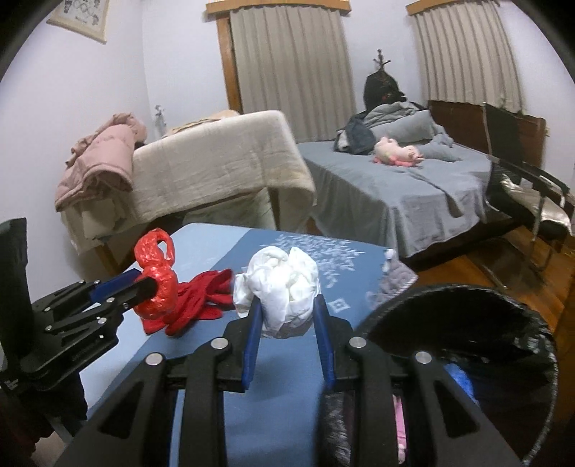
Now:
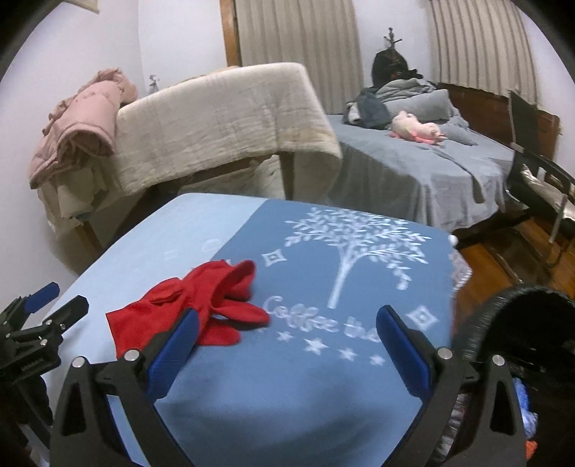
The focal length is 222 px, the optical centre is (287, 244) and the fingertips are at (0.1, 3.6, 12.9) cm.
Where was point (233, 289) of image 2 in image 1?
[220, 286]
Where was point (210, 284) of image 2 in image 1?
[205, 284]
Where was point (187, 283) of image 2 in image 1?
[191, 284]
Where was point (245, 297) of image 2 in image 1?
[228, 292]
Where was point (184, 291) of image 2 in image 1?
[190, 289]
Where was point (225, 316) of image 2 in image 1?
[215, 303]
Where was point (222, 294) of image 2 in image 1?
[213, 289]
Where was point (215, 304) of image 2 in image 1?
[209, 295]
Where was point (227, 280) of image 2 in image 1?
[215, 280]
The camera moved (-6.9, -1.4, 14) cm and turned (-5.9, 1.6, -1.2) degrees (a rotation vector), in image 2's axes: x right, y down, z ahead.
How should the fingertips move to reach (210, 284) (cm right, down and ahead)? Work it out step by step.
Match in image 1: (205, 284)
Lens distortion: small
Without the rotation = (205, 284) rotated by (5.9, -1.6, 1.2) degrees = (198, 259)
Shift in y = 259 − 284 = -25 px
Pixels from centre = 259 − 244 = 15 px
Depth = (focal length × move down − pixels from centre × move ahead) / shift = (222 × (-1.4) − 15 × 14) / (-25) = (-310.8 − 210) / (-25) = -520.8 / (-25) = 20.8 cm
Right of the camera ≈ -7.7 cm
Down from the camera ≈ 4.0 cm
From the fingertips = (right, down, depth) − fingertips = (-7.7, 4.0, 20.8) − (0.1, 3.6, 12.9) = (-7.8, 0.4, 7.9) cm
Between the fingers? no
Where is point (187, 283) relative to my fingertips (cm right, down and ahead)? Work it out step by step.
Match in image 1: (191, 284)
Lens distortion: small
Without the rotation = (191, 284) rotated by (5.9, -1.6, 1.2) degrees = (184, 259)
Shift in y = 259 − 283 = -24 px
Pixels from centre = 259 − 244 = 15 px
Depth = (focal length × move down − pixels from centre × move ahead) / shift = (222 × (-1.4) − 15 × 14) / (-24) = (-310.8 − 210) / (-24) = -520.8 / (-24) = 21.7 cm
Right of the camera ≈ -10.8 cm
Down from the camera ≈ 4.1 cm
From the fingertips = (right, down, depth) − fingertips = (-10.8, 4.1, 21.7) − (0.1, 3.6, 12.9) = (-10.9, 0.5, 8.8) cm
Between the fingers? no
